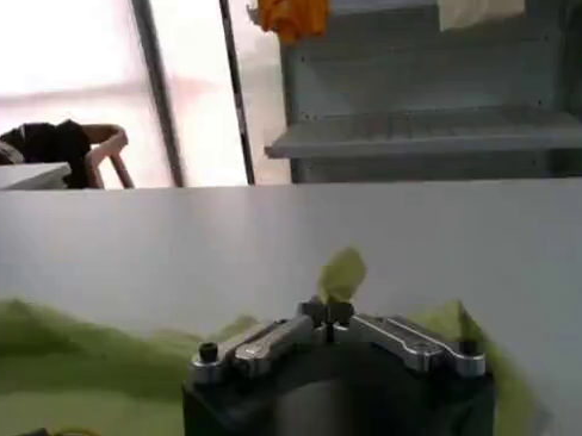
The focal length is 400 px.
<question>what is distance of the point at (404, 200) to the camera
Report lengths in m. Number only.</question>
<answer>0.50</answer>
<question>What's the camera's distance to the point at (226, 263)? Report lengths in m. Number only.</question>
<answer>0.40</answer>
<question>I'd like the distance from the camera to the point at (264, 45). Report lengths in m. Number only.</question>
<answer>1.63</answer>
<question>What is the true 3D distance from the point at (249, 26) to the point at (264, 45)? Report lengths in m. Number only.</question>
<answer>0.09</answer>
<question>Where along the depth axis is the point at (47, 160), counting from the camera? Report lengths in m. Number only.</question>
<answer>1.80</answer>
<question>What is the depth value of the point at (249, 26)? Report lengths in m. Number only.</question>
<answer>1.61</answer>
<question>What's the range from the camera to the point at (105, 92)? Report lengths in m. Number only.</question>
<answer>1.97</answer>
<question>Is the separation between the point at (181, 45) and the camera under 4.3 m? (Y/N)</question>
<answer>Y</answer>
